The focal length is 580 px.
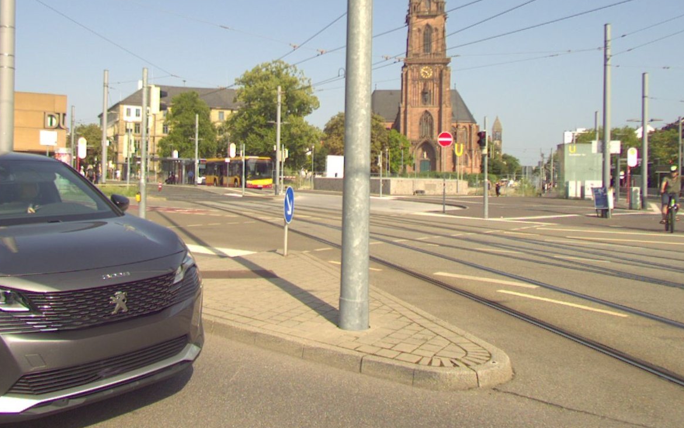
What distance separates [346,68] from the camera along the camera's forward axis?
4881 millimetres

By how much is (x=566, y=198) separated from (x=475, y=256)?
127 feet

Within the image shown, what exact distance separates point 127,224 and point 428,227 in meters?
14.9

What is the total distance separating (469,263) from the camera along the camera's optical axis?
10.5m

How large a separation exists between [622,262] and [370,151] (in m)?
8.19

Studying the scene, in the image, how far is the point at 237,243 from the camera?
1267 cm

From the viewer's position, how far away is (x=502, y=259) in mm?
11209

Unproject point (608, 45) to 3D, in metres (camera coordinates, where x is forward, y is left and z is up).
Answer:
(25.06, -10.79, 6.73)

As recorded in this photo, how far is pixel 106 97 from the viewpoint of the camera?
3220cm

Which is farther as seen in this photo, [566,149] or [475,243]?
[566,149]

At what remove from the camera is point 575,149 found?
47278mm

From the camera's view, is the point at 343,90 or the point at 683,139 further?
the point at 683,139

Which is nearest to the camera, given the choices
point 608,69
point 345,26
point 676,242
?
point 345,26

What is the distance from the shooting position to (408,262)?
10.2 metres

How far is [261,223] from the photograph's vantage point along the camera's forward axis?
59.0 ft

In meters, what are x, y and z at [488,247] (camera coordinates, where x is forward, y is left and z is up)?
(13.12, -3.06, -0.67)

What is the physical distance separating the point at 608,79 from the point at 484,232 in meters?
12.2

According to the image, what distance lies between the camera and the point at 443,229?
704 inches

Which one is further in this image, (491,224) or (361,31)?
(491,224)

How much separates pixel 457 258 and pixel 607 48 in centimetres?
1796

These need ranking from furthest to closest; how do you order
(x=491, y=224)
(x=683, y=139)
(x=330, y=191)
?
(x=330, y=191)
(x=683, y=139)
(x=491, y=224)

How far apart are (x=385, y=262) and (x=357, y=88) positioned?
5.61 meters

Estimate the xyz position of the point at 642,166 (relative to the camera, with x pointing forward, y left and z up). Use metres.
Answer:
(33.99, -16.08, 2.60)
